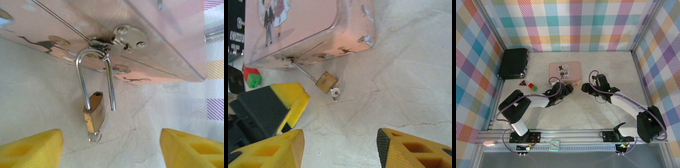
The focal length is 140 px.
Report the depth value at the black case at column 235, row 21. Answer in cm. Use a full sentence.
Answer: The distance between the camera and the black case at column 235, row 21 comes out to 44.5 centimetres.
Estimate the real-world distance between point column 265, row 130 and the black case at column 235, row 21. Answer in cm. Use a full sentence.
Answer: The Euclidean distance from point column 265, row 130 to the black case at column 235, row 21 measures 47.6 centimetres.
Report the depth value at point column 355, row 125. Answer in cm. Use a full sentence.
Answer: Point column 355, row 125 has a depth from the camera of 21.0 centimetres.
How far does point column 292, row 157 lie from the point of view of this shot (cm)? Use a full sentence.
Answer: The scene depth at point column 292, row 157 is 7.4 centimetres.
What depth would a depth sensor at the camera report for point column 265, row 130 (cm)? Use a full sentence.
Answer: From where the picture was taken, point column 265, row 130 is about 13.8 centimetres away.
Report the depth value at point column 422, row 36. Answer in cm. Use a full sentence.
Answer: Point column 422, row 36 appears at a camera distance of 16.2 centimetres.
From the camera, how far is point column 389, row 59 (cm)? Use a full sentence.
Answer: By my estimate, point column 389, row 59 is 18.4 centimetres from the camera.
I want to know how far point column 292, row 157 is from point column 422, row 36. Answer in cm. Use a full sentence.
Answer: The actual distance between point column 292, row 157 and point column 422, row 36 is close to 18.0 centimetres.
